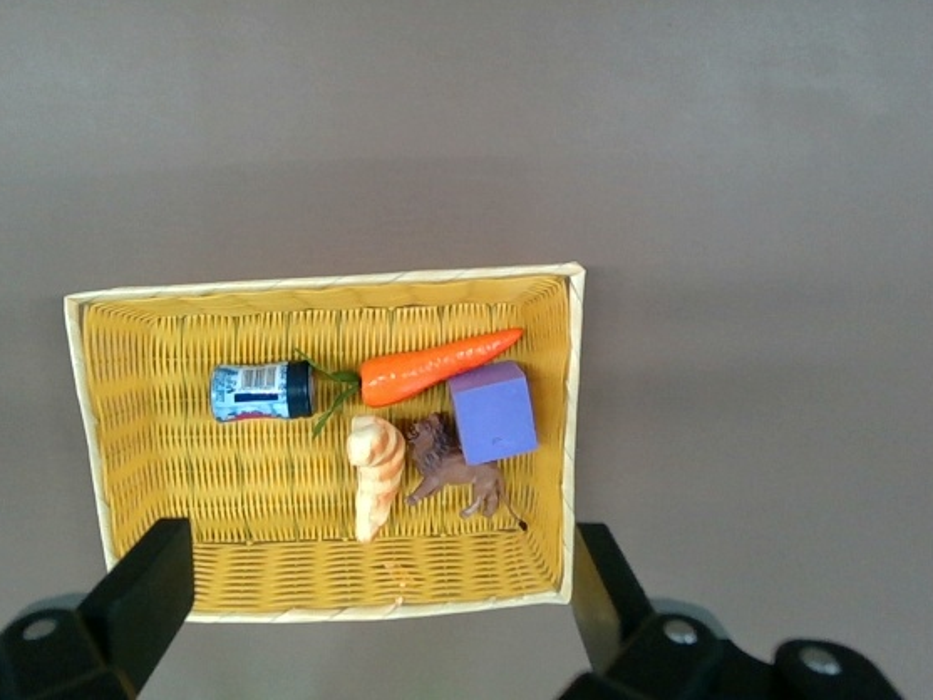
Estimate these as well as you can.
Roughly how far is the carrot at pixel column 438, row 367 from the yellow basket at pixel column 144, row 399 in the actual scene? 252 millimetres
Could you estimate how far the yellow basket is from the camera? 550 millimetres
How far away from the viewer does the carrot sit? 532 millimetres
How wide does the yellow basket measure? 383 millimetres
